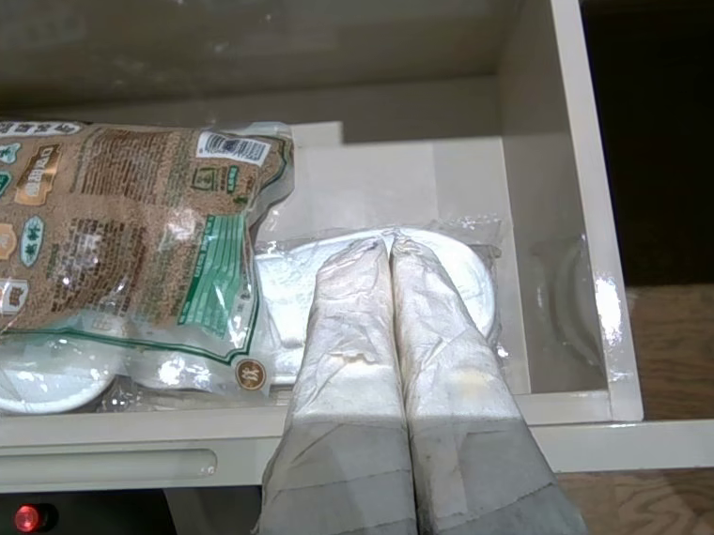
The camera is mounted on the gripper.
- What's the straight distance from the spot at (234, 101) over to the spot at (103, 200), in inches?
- 5.9 inches.
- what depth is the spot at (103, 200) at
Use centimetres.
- 44.8 centimetres.
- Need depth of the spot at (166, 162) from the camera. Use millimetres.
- 465 millimetres.
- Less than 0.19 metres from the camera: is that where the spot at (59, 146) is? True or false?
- False.
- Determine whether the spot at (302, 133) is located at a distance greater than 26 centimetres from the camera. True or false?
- True.
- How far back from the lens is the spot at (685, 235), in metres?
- 0.913 metres.
